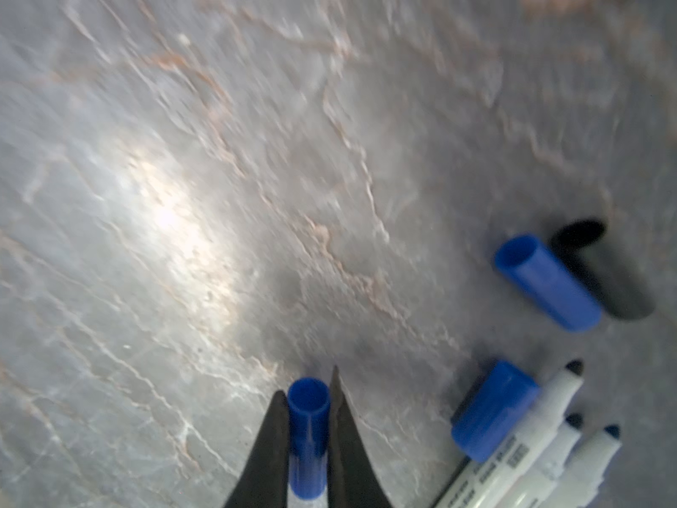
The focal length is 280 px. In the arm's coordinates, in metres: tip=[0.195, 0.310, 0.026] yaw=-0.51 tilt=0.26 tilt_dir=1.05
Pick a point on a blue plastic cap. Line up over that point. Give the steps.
Blue plastic cap: at (507, 394)
Where the gripper would land: (301, 375)
Gap right in the picture ≈ 0.072 m
Gap up in the picture ≈ 0.001 m
Picture right, in the arm's axes = (cos(yaw), sin(yaw)) = (cos(-0.51), sin(-0.51)) = (0.873, -0.488)
Picture up, in the arm's axes = (-sin(yaw), cos(yaw)) = (0.488, 0.873)
Move = gap right · picture right + gap up · picture up = 0.072 · (0.873, -0.488) + 0.001 · (0.488, 0.873) = (0.063, -0.034) m
Target = tip + move = (0.195, 0.310) + (0.063, -0.034) = (0.258, 0.276) m
Distance to move = √(0.063² + (-0.034)²) = 0.072 m
Lined up already (within 0.02 m)? 0.072 ≥ 0.02, so no
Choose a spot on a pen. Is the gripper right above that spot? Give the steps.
Pen: at (575, 492)
Where the gripper would land: (301, 375)
Gap right in the picture ≈ 0.104 m
Gap up in the picture ≈ -0.040 m
Picture right, in the arm's axes = (cos(yaw), sin(yaw)) = (cos(-0.51), sin(-0.51)) = (0.873, -0.488)
Picture up, in the arm's axes = (-sin(yaw), cos(yaw)) = (0.488, 0.873)
Move = gap right · picture right + gap up · picture up = 0.104 · (0.873, -0.488) + (-0.040) · (0.488, 0.873) = (0.071, -0.086) m
Target = tip + move = (0.195, 0.310) + (0.071, -0.086) = (0.266, 0.224) m
Distance to move = √(0.071² + (-0.086)²) = 0.112 m
Lined up (within 0.02 m)? 0.112 ≥ 0.02, so no
